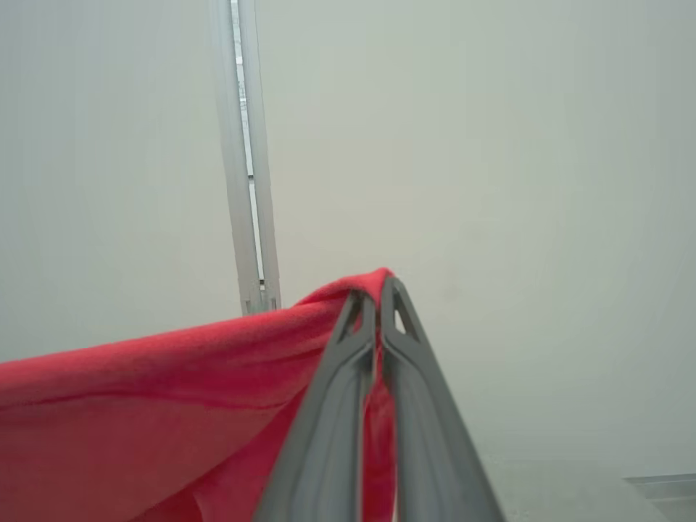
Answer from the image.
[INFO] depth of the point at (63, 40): 541 millimeters
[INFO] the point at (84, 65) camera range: 546 millimeters
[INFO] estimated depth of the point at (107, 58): 540 millimeters
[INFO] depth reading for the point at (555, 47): 481 millimeters
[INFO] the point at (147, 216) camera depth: 585 millimeters
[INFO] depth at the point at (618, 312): 546 millimeters
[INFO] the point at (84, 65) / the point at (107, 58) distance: 41 millimeters
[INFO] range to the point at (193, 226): 582 millimeters
